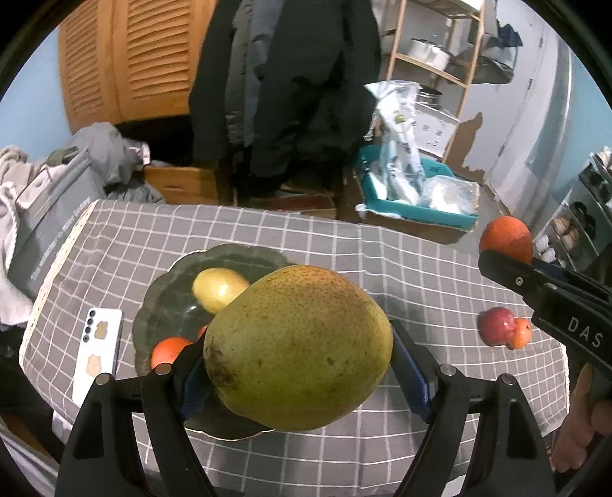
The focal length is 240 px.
Input: Estimate the distance from the camera to the surface at (274, 380). Answer in cm.
Output: 6.6
Input: What depth would a depth sensor at the camera report for the surface at (473, 134) in cm?
Output: 123.8
Input: When you look at this picture and think about how far things are from the camera, which would you say is nearer, the surface at (303, 335) or the surface at (344, 439)?
Output: surface at (303, 335)
Input: How much larger is the depth of the surface at (201, 88) than that of the surface at (154, 405) in cm?
Output: 38.7
Input: How far off is the surface at (196, 182) from whoever took this picture in cm?
Output: 75.4
Input: Give an estimate of the distance between the surface at (201, 88) and the surface at (303, 335). Answer in cm.
Output: 63.7
